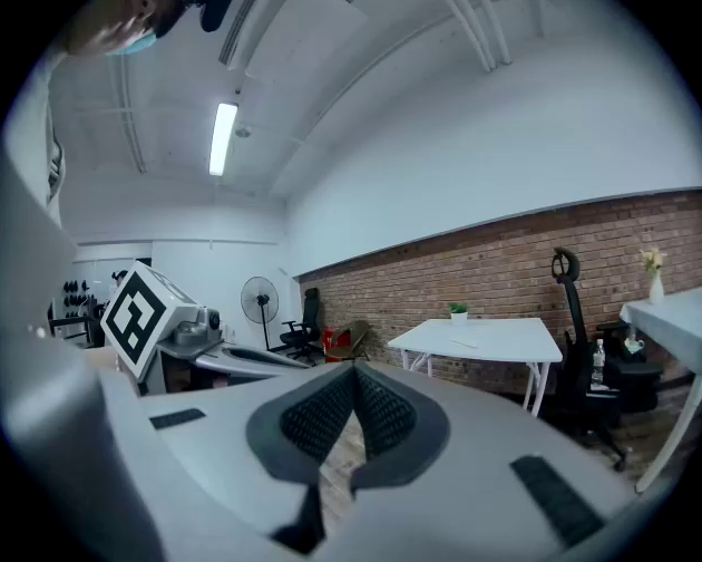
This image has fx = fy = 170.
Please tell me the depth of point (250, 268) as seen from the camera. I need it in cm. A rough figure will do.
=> 293 centimetres from the camera.
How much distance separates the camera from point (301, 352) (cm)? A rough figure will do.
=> Point (301, 352) sits about 262 centimetres away.
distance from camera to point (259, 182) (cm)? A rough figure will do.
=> About 286 centimetres.
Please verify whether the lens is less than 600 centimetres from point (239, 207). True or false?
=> true
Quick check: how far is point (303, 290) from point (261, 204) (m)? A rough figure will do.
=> 2.05 metres
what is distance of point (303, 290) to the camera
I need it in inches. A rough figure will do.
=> Point (303, 290) sits about 130 inches away.
